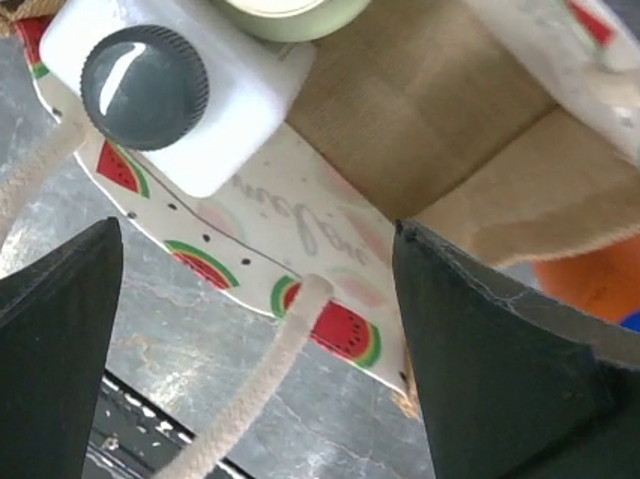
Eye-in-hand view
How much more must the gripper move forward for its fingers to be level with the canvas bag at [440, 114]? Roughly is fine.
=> Something like 15 cm.
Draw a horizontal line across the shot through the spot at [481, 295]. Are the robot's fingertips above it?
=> Yes.
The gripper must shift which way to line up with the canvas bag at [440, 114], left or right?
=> For the canvas bag at [440, 114], it's right.
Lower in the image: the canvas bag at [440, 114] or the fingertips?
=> In the image, the fingertips appear lower than the canvas bag at [440, 114].
